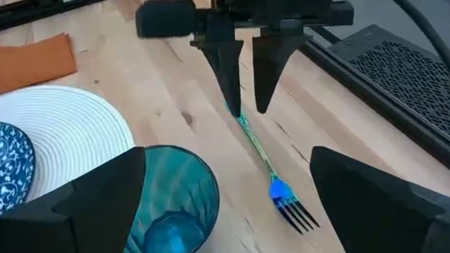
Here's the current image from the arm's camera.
the teal-blue fork @ [282, 190] L/R of the fingertips	Right
Vertical direction from the tool axis to the teal-blue fork @ [282, 190] in wrist view	Down
depth reading for the teal-blue fork @ [282, 190]	0.305 m
